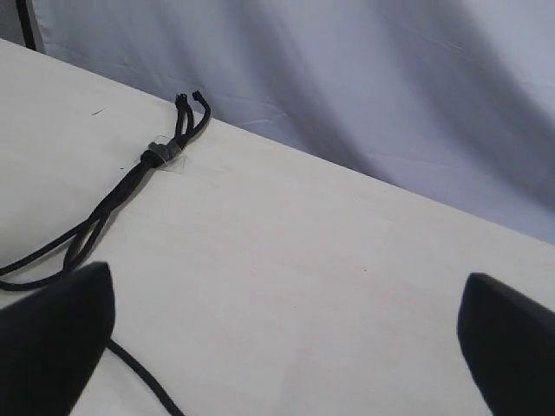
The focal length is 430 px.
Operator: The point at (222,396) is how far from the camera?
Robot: 34.0 cm
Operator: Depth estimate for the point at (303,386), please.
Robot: 35.7 cm
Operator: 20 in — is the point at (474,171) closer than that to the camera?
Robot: no
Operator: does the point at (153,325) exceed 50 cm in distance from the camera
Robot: no
